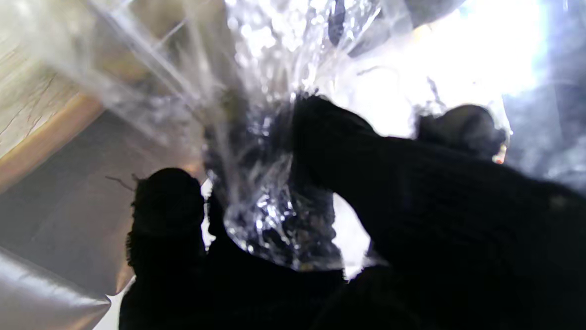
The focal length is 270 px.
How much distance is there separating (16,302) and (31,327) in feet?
0.122

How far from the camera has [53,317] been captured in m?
0.343

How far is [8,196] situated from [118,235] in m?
0.143

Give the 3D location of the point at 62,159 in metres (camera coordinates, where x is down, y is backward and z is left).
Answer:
(-0.007, -0.386, 0.333)

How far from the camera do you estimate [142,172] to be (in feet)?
1.420

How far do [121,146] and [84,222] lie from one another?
0.405ft

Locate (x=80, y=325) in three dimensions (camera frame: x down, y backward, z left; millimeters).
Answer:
(215, -355, 285)

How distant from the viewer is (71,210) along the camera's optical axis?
14.82 inches

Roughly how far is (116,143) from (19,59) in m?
0.214

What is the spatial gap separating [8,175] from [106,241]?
5.91 inches

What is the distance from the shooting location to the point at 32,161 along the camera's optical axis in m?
0.369

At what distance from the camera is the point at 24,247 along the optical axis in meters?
0.343

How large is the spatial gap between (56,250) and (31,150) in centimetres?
14.2

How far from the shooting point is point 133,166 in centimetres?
42.9

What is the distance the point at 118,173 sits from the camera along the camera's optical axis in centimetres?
41.6

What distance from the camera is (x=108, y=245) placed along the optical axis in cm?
38.7

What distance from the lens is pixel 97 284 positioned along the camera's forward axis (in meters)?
0.372

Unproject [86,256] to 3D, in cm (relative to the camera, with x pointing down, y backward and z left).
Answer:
(12.7, -37.2, 28.9)
